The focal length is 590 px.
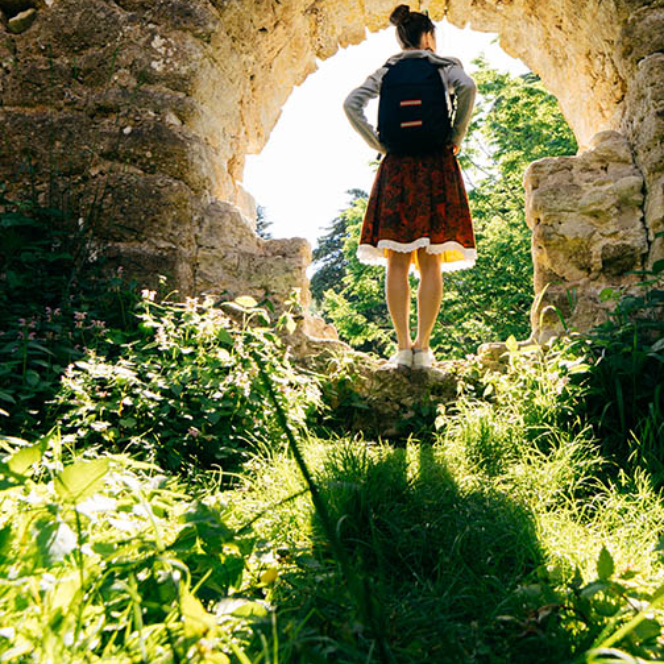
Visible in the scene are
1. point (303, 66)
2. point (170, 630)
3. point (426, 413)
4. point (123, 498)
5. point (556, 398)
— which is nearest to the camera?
point (170, 630)

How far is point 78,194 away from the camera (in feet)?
9.88

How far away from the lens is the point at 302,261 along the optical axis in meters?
3.07

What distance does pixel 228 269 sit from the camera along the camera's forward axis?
3086mm

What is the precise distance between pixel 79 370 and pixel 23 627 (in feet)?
4.24

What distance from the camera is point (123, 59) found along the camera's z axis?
3.06m

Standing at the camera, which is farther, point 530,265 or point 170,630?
point 530,265

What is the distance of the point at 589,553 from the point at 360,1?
11.6 feet

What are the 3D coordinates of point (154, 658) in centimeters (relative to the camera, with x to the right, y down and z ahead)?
(-28, 52, 109)

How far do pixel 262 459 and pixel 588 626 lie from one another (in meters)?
1.32

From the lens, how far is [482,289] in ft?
31.3

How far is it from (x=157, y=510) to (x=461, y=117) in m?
2.56

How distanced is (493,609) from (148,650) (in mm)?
668

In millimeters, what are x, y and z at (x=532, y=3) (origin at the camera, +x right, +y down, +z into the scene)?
(1250, -2057, 3359)

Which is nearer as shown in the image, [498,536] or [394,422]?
[498,536]

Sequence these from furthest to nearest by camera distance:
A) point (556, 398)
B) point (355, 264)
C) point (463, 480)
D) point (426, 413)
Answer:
point (355, 264)
point (426, 413)
point (556, 398)
point (463, 480)

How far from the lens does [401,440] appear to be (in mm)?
2746

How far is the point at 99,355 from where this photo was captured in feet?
8.12

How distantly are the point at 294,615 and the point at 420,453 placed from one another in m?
1.06

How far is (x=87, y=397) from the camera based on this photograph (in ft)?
6.91

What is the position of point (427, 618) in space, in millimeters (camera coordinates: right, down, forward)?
(198, 566, 1252)

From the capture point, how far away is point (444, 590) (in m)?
1.38

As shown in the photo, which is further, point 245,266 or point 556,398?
point 245,266
